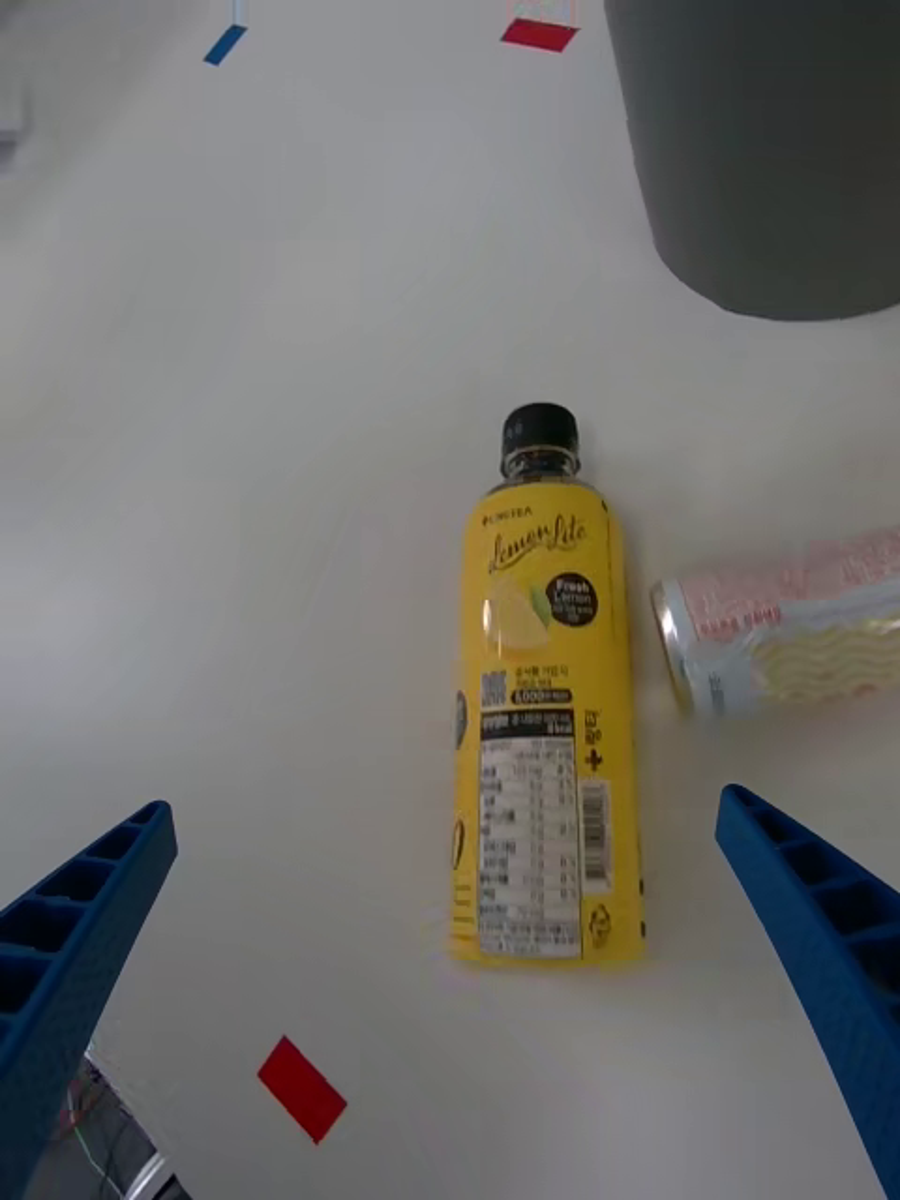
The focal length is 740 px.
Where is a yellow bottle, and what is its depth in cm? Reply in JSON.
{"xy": [544, 831], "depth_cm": 22.4}
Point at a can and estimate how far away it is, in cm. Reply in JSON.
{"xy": [820, 623], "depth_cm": 22.8}
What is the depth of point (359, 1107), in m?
0.271
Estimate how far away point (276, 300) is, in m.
0.424
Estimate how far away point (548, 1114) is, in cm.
25.1
